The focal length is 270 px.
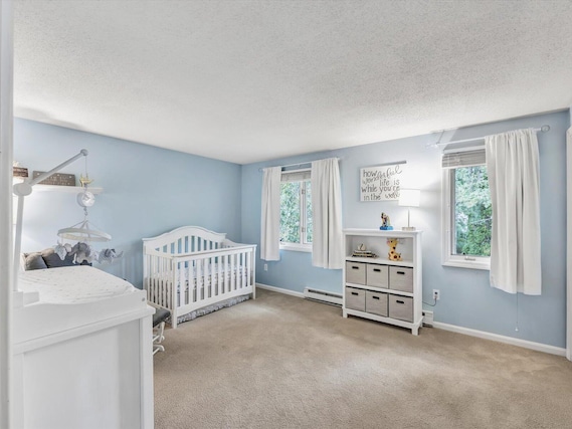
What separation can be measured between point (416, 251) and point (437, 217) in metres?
0.51

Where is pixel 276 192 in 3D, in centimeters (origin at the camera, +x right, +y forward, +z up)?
(-15, 449, 36)

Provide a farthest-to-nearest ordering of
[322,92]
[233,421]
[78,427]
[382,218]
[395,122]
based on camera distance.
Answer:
[382,218]
[395,122]
[322,92]
[233,421]
[78,427]

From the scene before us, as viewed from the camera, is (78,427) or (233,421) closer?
(78,427)

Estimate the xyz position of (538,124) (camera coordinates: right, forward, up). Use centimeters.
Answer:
(243, 267, 87)

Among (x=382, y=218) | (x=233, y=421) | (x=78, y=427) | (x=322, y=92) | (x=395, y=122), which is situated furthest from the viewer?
(x=382, y=218)

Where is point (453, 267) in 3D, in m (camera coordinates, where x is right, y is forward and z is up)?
(1.89, 3.10, -0.60)

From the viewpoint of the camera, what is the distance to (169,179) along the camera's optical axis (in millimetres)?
4004

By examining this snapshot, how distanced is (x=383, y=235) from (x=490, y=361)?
1480 mm

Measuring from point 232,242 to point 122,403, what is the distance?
3.33 metres

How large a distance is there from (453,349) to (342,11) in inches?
116

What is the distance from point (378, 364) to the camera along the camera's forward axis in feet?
7.81

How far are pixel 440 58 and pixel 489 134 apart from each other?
164 centimetres

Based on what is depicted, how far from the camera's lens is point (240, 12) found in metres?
1.34

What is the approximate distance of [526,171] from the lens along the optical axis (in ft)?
8.63

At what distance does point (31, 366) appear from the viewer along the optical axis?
996 millimetres

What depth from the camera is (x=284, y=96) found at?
2.27 metres

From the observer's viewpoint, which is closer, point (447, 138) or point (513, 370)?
point (513, 370)

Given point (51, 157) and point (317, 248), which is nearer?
point (51, 157)

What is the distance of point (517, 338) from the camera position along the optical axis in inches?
109

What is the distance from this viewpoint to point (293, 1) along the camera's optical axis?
50.5 inches

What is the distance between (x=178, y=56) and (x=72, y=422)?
75.4 inches

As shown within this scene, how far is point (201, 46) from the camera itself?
1597 millimetres
